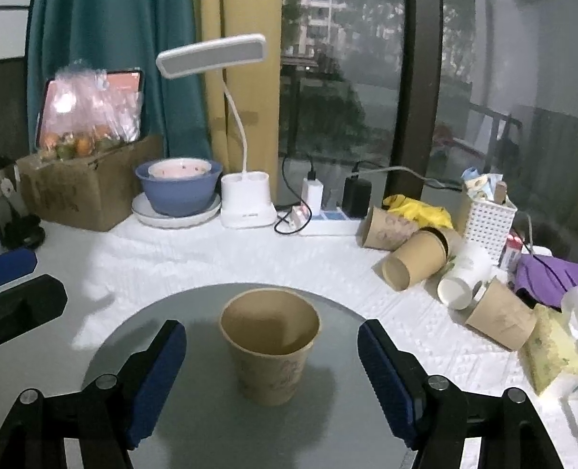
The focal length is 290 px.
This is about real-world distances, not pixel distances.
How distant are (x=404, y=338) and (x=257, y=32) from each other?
0.512 metres

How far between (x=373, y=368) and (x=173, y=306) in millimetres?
281

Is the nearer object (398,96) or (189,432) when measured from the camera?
(189,432)

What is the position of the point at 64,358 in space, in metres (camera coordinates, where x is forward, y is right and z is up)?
(0.219, -0.232, -0.129)

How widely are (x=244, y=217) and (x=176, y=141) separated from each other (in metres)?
0.236

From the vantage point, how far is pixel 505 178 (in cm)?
61.3

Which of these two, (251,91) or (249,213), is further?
(249,213)

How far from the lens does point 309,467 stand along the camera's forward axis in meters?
0.170

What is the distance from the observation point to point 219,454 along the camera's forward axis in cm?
17.4

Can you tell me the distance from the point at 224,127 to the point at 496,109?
2.103 feet

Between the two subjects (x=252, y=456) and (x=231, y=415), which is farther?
(x=231, y=415)

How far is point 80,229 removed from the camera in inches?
17.76

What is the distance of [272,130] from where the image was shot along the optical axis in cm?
52.4

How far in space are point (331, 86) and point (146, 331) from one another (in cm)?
58.7

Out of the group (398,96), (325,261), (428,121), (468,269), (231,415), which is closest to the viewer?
(231,415)

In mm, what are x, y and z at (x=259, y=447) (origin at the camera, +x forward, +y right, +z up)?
(183, -20, -165)

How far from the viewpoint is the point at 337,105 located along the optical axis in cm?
60.6

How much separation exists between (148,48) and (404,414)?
2.311ft

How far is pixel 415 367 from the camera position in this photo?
0.081m

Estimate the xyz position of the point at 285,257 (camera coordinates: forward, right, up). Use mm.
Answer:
(447, -5, -35)

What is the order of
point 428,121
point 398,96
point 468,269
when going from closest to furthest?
point 468,269 < point 428,121 < point 398,96

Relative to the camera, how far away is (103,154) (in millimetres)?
431

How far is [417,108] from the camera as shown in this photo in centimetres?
51.9
